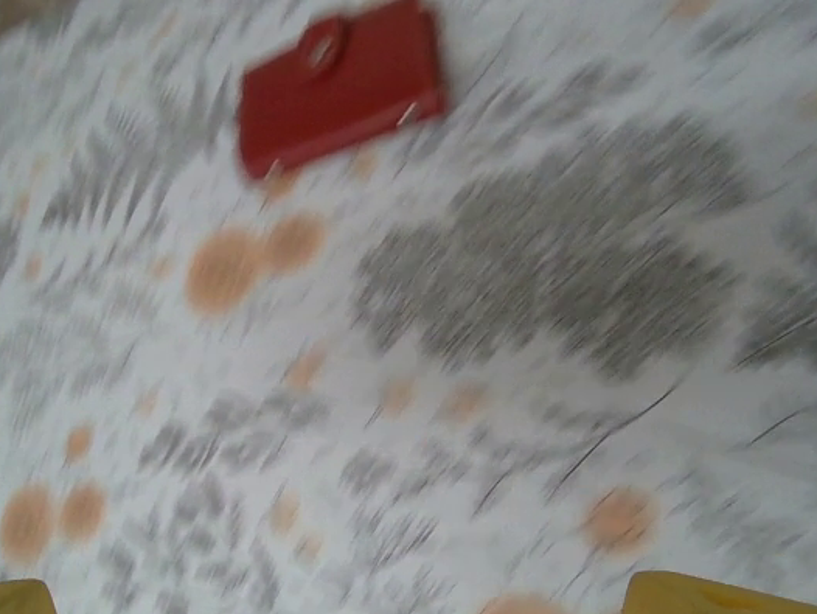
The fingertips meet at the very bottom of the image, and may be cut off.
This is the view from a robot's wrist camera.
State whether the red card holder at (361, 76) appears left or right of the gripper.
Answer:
Right.
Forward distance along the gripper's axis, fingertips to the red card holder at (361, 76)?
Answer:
247 millimetres.
